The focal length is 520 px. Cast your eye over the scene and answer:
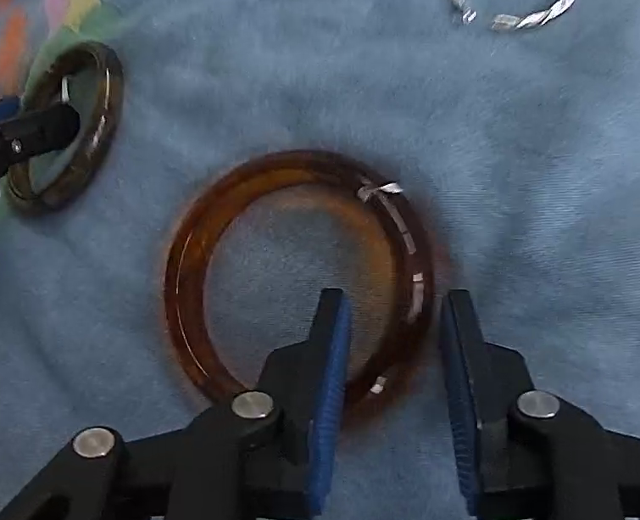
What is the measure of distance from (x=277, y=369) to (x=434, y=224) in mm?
54

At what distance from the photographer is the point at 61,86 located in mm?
201

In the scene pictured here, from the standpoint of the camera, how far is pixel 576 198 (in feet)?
0.362

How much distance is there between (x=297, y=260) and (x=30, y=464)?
122 mm

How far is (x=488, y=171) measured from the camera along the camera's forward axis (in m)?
0.121

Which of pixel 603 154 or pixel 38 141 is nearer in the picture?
pixel 603 154

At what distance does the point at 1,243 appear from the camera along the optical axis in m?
0.189

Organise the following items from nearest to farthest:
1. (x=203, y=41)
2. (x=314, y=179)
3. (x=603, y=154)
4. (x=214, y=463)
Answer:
(x=214, y=463) < (x=603, y=154) < (x=314, y=179) < (x=203, y=41)

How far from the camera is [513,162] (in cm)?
11.9

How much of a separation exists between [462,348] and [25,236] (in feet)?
0.561

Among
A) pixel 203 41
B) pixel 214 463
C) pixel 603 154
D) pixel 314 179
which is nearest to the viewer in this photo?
pixel 214 463

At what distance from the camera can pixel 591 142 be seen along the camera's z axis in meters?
0.111

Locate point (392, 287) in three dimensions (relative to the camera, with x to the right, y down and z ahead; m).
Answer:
(0.017, 0.007, 0.125)

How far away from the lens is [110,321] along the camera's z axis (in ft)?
0.515

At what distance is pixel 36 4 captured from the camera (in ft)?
0.772

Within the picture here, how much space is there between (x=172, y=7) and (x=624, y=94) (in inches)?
6.51

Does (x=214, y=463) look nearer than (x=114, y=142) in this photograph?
Yes

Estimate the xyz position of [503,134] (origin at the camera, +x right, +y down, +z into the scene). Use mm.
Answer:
(46, -31, 121)

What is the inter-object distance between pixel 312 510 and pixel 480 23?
0.129m

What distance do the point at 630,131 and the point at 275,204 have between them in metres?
0.097

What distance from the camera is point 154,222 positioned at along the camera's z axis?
0.160m

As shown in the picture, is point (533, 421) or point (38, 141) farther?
point (38, 141)

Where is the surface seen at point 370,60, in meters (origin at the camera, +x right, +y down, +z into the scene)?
(0.014, -0.057, 0.143)
